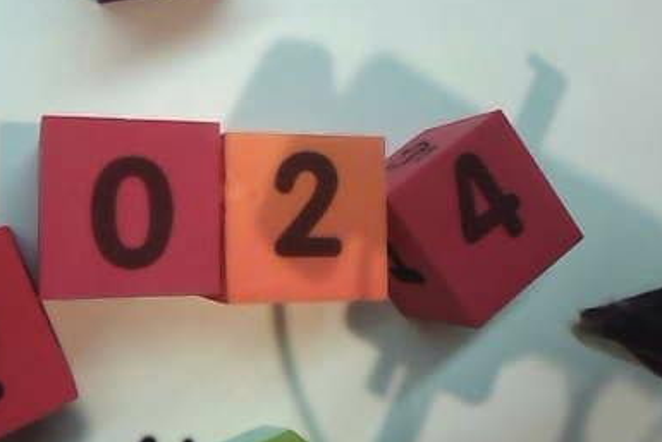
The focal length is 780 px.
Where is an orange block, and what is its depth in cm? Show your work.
Position in the image: (305, 196)
Edges: (303, 135), (303, 300)
Size in pixels = 300 - 135 = 165 px
True size ≈ 4.9 cm
Depth = focal length * true size / size in pixels = 780 * 4.9 / 165 = 23.2 cm
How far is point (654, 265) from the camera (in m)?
0.321
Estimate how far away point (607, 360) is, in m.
0.311
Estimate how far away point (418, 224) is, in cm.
24.0
